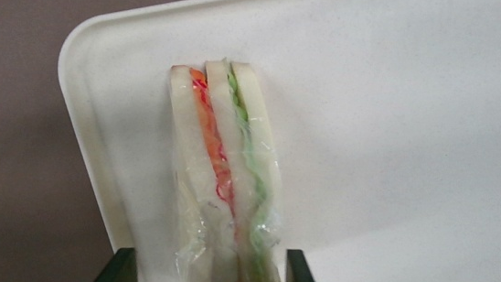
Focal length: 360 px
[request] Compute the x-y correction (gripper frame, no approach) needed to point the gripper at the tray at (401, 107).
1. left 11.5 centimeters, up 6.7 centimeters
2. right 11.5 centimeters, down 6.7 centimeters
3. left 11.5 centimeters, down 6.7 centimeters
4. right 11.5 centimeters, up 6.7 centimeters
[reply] 4
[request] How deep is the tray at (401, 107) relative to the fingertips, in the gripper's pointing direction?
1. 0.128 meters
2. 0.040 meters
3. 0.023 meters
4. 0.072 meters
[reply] 4
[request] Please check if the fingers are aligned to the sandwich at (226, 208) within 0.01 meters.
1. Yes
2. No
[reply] 2
